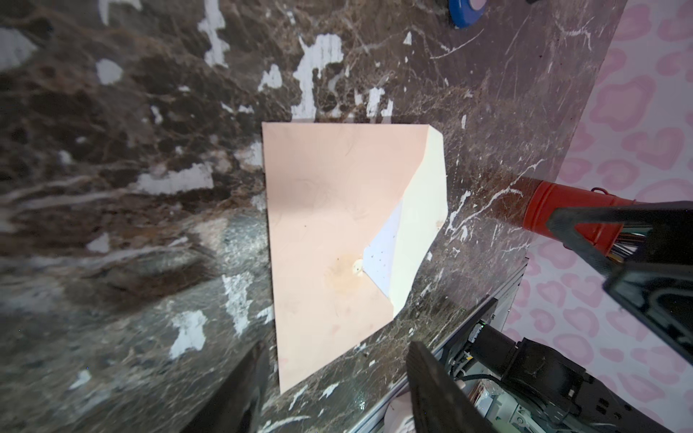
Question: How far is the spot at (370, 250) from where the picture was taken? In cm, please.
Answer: 17 cm or so.

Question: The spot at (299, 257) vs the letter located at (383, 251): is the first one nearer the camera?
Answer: yes

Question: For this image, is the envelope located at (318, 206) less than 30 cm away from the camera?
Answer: yes

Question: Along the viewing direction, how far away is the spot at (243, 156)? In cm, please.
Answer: Maybe 10 cm.

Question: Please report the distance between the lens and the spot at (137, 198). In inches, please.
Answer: It's about 3 in away.

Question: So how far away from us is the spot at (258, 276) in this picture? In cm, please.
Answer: Approximately 13 cm.

